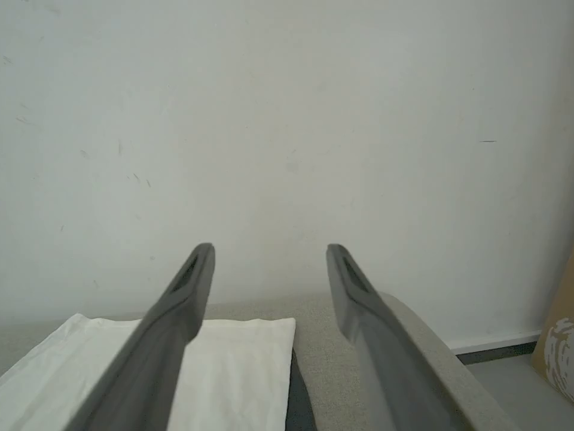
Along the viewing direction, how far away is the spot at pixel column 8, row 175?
Judging by eye, the spot at pixel column 8, row 175 is 47.2cm from the camera.
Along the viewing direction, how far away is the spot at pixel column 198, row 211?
Judging by eye, the spot at pixel column 198, row 211 is 54.6cm from the camera.
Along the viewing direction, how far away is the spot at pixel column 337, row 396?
Judging by eye, the spot at pixel column 337, row 396 is 31.4cm from the camera.
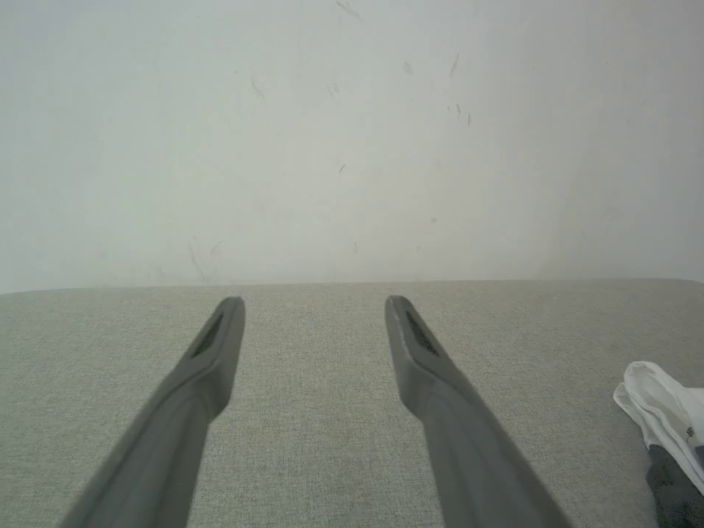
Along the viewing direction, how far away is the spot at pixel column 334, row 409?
Judging by eye, the spot at pixel column 334, row 409 is 26.2cm from the camera.
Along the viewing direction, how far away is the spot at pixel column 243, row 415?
Judging by eye, the spot at pixel column 243, row 415 is 25.3cm from the camera.
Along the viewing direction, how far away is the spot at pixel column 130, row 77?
Judging by eye, the spot at pixel column 130, row 77 is 42.6cm from the camera.
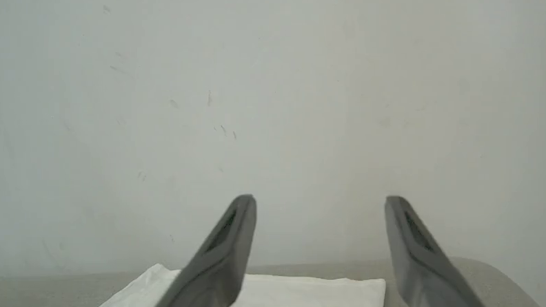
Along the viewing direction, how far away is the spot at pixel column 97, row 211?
Judging by eye, the spot at pixel column 97, row 211 is 68.6cm from the camera.
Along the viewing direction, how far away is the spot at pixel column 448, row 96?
Judging by eye, the spot at pixel column 448, row 96 is 54.1cm from the camera.
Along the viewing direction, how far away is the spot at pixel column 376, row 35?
Judging by eye, the spot at pixel column 376, row 35 is 53.1cm from the camera.
